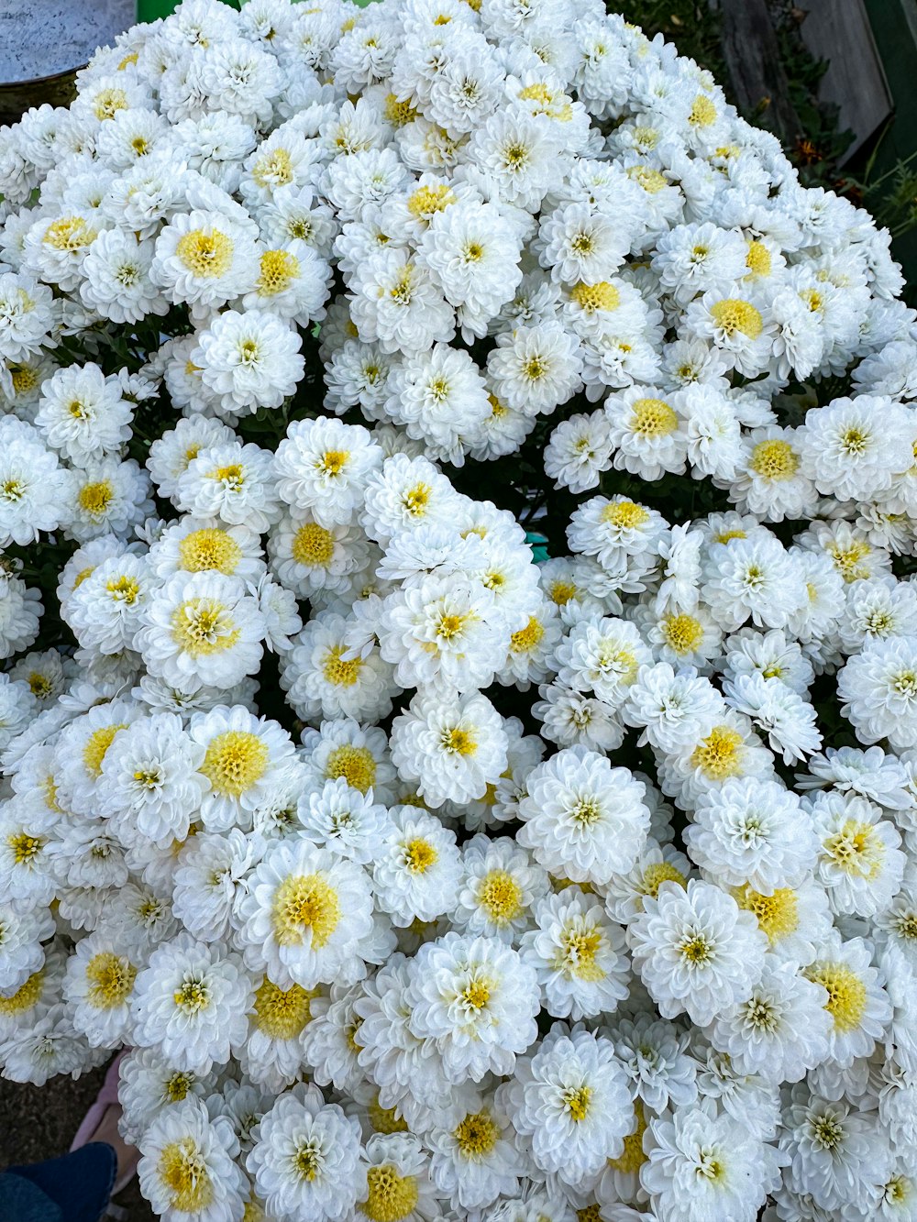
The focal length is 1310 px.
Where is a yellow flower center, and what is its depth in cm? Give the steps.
Pixel: (185, 1176)
Edge pixels: (174, 1141), (197, 1213)
Span in the image = √((197 − 174)² + (1213 − 1141)²) = 76 px
Real span ≈ 2.4 cm
Depth = focal length × real span / span in the image = 1310 × 2.4 / 76 = 41.4 cm
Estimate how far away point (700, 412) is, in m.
0.484
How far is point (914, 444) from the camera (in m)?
0.485
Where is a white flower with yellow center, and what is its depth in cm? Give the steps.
Pixel: (571, 1104)
Edge pixels: (565, 1024), (576, 1185)
Span in the image = √((576 − 565)² + (1185 − 1024)²) = 161 px
Real span ≈ 4.9 cm
Depth = focal length × real span / span in the image = 1310 × 4.9 / 161 = 39.9 cm
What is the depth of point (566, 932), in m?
0.420
